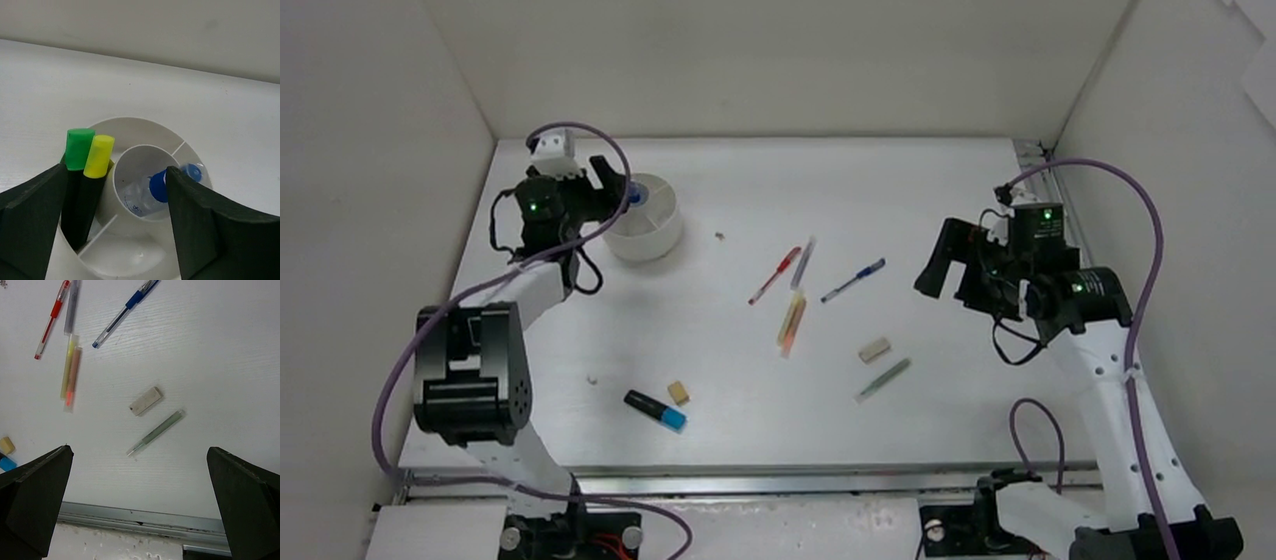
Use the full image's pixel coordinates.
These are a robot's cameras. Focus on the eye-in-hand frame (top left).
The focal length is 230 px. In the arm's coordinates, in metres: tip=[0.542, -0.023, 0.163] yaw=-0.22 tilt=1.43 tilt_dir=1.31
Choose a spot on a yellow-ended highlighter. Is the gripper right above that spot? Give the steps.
Yellow-ended highlighter: pixel (95, 178)
Going straight down, the gripper lands at: (102, 190)
Offset right in the picture ≈ -0.007 m
Offset up in the picture ≈ 0.007 m
Picture right, in the arm's axes = (cos(yaw), sin(yaw)) = (cos(-0.22), sin(-0.22)) = (0.976, -0.218)
Picture up, in the arm's axes = (-sin(yaw), cos(yaw)) = (0.218, 0.976)
Move = offset right * picture right + offset up * picture up = -0.007 * (0.976, -0.218) + 0.007 * (0.218, 0.976) = (-0.005, 0.008) m
Target = tip + move = (0.542, -0.023) + (-0.005, 0.008) = (0.537, -0.015) m
Distance to move = sqrt((-0.005)^2 + 0.008^2) = 0.009 m
Lined up (within 0.02 m)? 0.009 < 0.02, so yes
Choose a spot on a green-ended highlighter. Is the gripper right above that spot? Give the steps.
Green-ended highlighter: pixel (78, 175)
Going straight down, the gripper lands at: (102, 190)
Offset right in the picture ≈ -0.020 m
Offset up in the picture ≈ 0.010 m
Picture right, in the arm's axes = (cos(yaw), sin(yaw)) = (cos(-0.22), sin(-0.22)) = (0.976, -0.218)
Picture up, in the arm's axes = (-sin(yaw), cos(yaw)) = (0.218, 0.976)
Move = offset right * picture right + offset up * picture up = -0.020 * (0.976, -0.218) + 0.010 * (0.218, 0.976) = (-0.017, 0.014) m
Target = tip + move = (0.542, -0.023) + (-0.017, 0.014) = (0.525, -0.009) m
Distance to move = sqrt((-0.017)^2 + 0.014^2) = 0.022 m
Lined up (within 0.02 m)? 0.022 >= 0.02, so no
